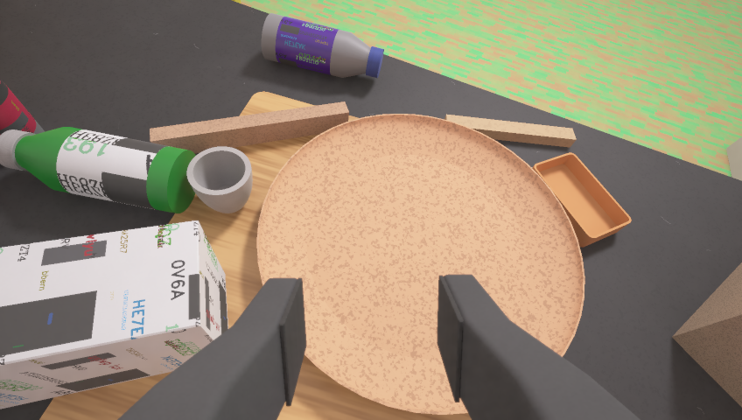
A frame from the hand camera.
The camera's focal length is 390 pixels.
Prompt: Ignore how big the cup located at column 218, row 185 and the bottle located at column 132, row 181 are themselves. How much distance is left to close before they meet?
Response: Roughly 0.2 in.

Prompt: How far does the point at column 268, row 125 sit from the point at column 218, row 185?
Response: Roughly 2.8 in.

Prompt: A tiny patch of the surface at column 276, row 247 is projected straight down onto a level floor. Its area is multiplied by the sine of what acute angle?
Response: Roughly 66 deg.

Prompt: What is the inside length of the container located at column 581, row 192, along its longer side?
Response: Roughly 3.2 in.

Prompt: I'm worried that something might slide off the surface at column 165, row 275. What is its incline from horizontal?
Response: Roughly 0 deg.

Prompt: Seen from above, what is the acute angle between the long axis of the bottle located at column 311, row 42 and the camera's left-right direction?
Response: Roughly 12 deg.

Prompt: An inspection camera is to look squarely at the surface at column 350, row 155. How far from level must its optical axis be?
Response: Roughly 73 deg.

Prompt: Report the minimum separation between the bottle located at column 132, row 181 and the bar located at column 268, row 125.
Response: Roughly 0.3 in.

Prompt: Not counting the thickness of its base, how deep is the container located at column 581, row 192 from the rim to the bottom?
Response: Roughly 0.6 in.

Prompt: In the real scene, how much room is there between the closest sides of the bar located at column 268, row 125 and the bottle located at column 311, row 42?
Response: Roughly 2.0 in.

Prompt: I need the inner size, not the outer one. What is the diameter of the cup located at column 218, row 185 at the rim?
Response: Roughly 1.5 in.

